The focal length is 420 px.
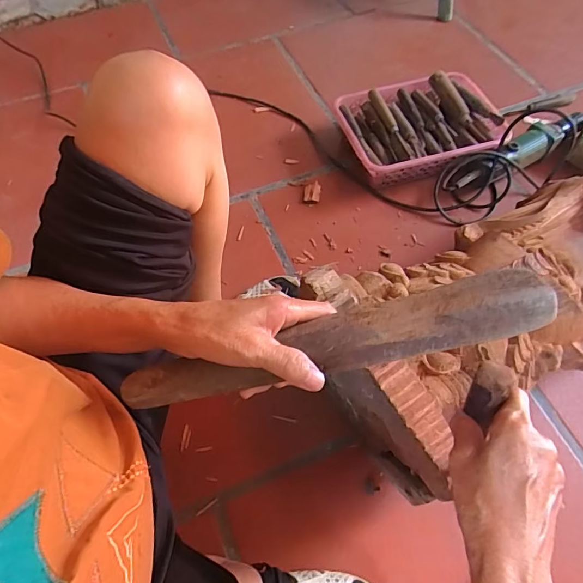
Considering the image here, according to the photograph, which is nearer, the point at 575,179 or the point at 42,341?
the point at 42,341

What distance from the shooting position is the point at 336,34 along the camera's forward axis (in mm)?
1184

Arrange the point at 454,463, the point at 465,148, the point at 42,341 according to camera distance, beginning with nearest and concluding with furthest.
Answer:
the point at 454,463 < the point at 42,341 < the point at 465,148

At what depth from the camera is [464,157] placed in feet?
2.701

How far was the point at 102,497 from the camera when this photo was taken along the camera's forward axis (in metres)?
0.295

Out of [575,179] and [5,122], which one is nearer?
[575,179]

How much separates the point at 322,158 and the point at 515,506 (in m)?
0.789

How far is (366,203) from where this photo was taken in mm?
851

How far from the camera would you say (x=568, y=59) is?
1.110 m

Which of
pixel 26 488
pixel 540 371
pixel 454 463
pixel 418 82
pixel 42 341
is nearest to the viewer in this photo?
pixel 26 488

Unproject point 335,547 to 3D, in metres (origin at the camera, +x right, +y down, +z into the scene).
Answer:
(0.060, 0.347, 0.566)

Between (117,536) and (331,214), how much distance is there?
0.678 m

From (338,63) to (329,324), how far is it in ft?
3.279

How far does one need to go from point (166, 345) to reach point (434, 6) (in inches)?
50.88

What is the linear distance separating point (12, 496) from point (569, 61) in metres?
1.443

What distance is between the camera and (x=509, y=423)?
289 millimetres

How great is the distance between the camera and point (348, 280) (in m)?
0.537

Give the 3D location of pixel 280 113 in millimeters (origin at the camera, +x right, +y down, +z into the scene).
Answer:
(-26, -420, 985)

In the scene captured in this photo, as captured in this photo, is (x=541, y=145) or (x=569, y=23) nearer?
(x=541, y=145)

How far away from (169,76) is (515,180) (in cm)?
76.9

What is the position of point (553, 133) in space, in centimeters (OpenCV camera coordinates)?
(55.0, -33.2, 87.6)

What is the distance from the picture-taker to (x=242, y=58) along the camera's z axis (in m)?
1.068

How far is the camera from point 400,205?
853 millimetres
